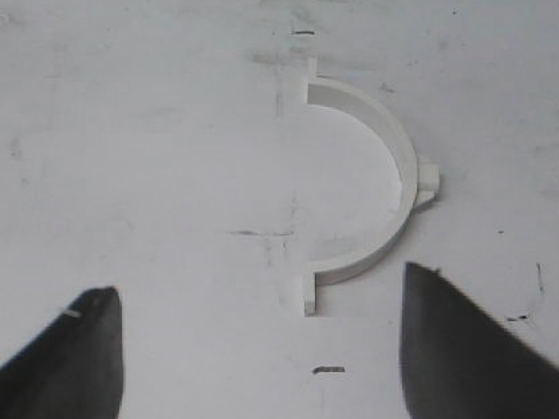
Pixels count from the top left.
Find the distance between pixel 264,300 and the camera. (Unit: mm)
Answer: 347 millimetres
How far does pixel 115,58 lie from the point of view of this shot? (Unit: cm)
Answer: 41.8 centimetres
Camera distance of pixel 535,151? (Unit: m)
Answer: 0.385 metres
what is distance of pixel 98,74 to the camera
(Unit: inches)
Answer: 16.2 inches
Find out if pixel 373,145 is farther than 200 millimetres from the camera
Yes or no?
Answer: Yes
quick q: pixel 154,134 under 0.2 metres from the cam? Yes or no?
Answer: No
